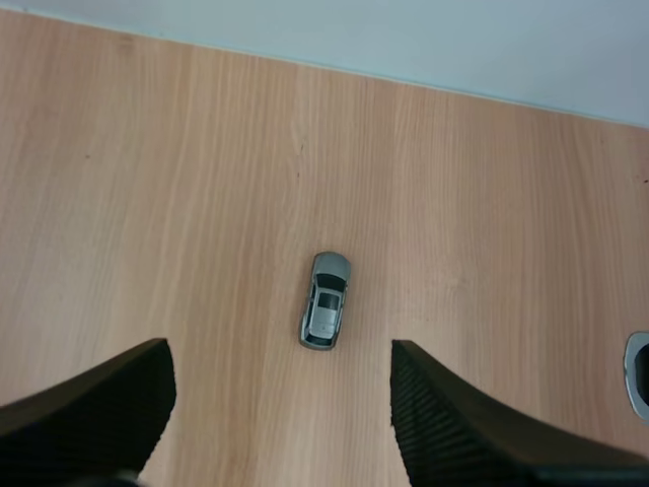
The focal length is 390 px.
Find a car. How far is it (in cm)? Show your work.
Position in the image: (332, 269)
Endpoints: (315, 349), (335, 253)
Span in the image = √((335 - 315)² + (349 - 253)²) = 98 px
Physical span ≈ 6.8 cm
Distance from the camera = focal length · physical span / span in the image = 390 · 6.8 / 98 = 27.1 cm
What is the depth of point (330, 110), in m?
0.315
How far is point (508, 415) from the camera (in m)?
0.071
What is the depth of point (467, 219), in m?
0.316
